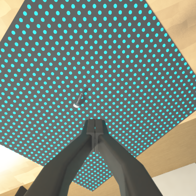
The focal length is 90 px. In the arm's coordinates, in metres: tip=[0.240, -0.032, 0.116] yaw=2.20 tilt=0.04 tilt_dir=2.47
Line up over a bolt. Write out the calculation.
Bolt: at (78, 101)
Spot straight below the gripper: (93, 98)
Offset right in the picture ≈ -0.033 m
Offset up in the picture ≈ -0.004 m
Picture right, in the arm's axes = (cos(yaw), sin(yaw)) = (cos(2.20), sin(2.20)) = (-0.589, 0.808)
Picture up, in the arm's axes = (-sin(yaw), cos(yaw)) = (-0.808, -0.589)
Move = offset right × picture right + offset up × picture up = -0.033 × (-0.589, 0.808) + (-0.004) × (-0.808, -0.589) = (0.023, -0.024) m
Goal = tip + move = (0.240, -0.032) + (0.023, -0.024) = (0.263, -0.056) m
Distance to move = √(0.023² + (-0.024)²) = 0.033 m
Lined up already (within 0.02 m)? 0.033 ≥ 0.02, so no
